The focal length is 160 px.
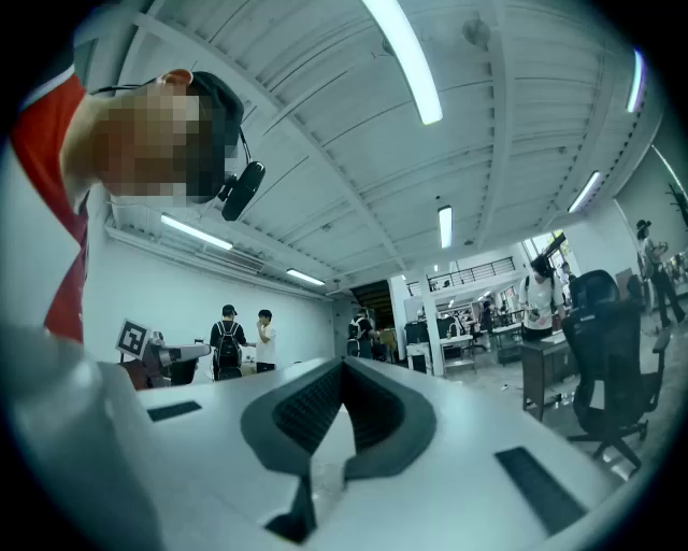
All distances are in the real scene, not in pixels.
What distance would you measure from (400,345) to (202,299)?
4955mm

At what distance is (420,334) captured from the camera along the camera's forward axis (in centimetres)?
385.5

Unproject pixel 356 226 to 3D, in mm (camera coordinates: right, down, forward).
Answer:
(186, -898, 2765)

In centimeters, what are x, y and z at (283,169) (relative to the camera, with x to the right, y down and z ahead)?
(-72.9, -126.4, 162.3)

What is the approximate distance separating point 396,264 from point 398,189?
2.529 metres

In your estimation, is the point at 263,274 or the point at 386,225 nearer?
the point at 386,225

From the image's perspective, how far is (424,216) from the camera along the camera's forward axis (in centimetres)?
258.1

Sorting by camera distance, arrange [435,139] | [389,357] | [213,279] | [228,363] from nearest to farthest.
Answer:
[435,139], [228,363], [213,279], [389,357]

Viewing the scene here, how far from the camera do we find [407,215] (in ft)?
8.368

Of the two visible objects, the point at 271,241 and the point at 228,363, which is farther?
the point at 271,241

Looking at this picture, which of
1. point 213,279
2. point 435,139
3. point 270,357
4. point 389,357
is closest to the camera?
point 435,139

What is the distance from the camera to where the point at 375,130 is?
128.0 centimetres

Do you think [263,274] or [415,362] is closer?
[415,362]

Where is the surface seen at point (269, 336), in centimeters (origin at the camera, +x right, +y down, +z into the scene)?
(-129.7, 99.3, 252.4)

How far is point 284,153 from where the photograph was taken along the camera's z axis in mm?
1438

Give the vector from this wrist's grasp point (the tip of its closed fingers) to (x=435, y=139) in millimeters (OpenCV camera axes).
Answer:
(988, -1560, 1208)

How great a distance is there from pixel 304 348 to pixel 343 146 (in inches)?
203.09

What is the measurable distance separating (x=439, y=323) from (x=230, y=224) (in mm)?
4795

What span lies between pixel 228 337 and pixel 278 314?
8.477ft

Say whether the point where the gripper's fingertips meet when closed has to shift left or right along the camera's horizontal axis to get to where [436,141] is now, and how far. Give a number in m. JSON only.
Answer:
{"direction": "right", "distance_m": 1.012}

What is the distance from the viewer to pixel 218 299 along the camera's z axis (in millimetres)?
3136

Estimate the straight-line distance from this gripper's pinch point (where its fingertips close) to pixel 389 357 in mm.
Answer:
4463

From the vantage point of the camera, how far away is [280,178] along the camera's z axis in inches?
67.98

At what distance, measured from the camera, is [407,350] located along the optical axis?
129.26 inches

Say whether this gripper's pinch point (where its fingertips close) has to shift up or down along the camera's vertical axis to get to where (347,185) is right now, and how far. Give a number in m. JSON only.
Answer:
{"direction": "up", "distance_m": 1.156}

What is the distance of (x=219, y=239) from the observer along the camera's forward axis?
2141mm

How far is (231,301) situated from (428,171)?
178.95 inches
